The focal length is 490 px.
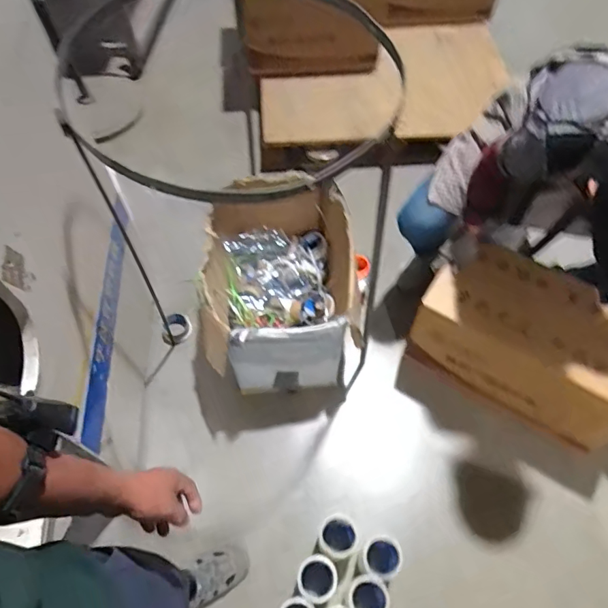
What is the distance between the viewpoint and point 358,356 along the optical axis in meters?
1.464

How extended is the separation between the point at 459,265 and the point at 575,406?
47.0 centimetres

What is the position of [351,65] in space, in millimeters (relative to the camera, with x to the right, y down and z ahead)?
(217, -1086, 2242)

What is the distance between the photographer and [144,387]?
58.65 inches

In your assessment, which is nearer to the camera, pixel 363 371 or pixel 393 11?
pixel 363 371

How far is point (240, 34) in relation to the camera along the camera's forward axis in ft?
5.407

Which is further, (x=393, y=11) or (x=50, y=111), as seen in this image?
(x=393, y=11)

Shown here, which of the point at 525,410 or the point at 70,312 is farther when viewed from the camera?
the point at 525,410

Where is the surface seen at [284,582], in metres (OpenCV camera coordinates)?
(-0.050, 0.707, 1.239)

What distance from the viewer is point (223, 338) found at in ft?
3.822

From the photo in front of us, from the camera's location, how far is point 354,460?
4.861 feet

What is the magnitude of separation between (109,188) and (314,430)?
2.841 feet

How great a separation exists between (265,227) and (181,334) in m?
0.421

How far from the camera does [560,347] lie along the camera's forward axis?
125.6 cm

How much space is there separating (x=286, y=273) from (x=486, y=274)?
0.600 m

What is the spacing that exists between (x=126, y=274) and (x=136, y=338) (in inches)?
7.79

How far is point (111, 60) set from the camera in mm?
1989

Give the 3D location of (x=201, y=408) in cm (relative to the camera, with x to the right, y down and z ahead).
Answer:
(-31.0, 31.8, 148.1)

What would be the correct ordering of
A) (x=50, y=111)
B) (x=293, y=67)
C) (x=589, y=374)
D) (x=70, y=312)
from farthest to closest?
(x=293, y=67) > (x=589, y=374) > (x=70, y=312) > (x=50, y=111)

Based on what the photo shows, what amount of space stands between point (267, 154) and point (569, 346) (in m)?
1.240

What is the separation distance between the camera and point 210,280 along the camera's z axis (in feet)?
4.382

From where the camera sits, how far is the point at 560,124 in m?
0.900

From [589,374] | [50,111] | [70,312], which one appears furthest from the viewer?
[589,374]
